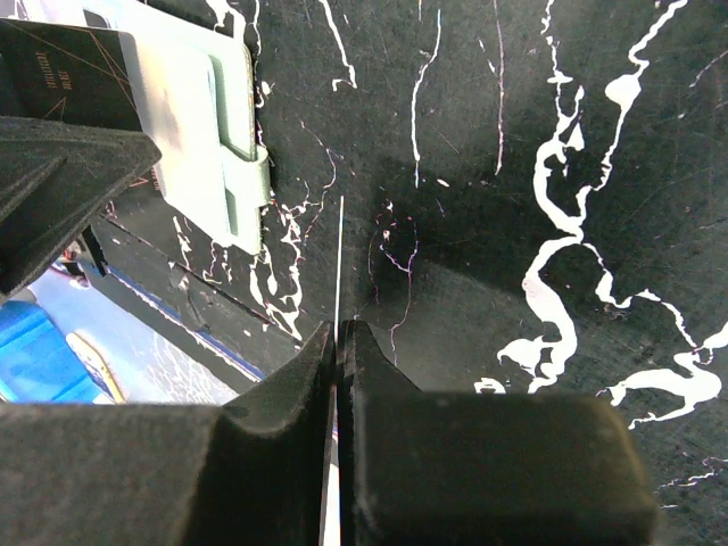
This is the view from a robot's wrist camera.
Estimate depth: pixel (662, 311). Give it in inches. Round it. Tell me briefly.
Along the camera's viewing axis, pixel (662, 311) is 5 in out.

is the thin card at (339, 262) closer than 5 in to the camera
No

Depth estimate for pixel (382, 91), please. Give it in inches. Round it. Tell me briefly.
The distance between the lens and pixel (382, 91) is 6 in.

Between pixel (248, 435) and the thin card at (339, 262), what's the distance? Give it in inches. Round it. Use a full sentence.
In the real scene, pixel (248, 435) and the thin card at (339, 262) are separated by 6 in, point to point.

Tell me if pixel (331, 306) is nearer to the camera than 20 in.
Yes

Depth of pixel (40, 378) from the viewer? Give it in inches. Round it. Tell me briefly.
The picture puts pixel (40, 378) at a depth of 29 in.

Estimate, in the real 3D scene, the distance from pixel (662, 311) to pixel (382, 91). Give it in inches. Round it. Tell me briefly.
Straight-line distance, pixel (662, 311) to pixel (382, 91): 4 in.

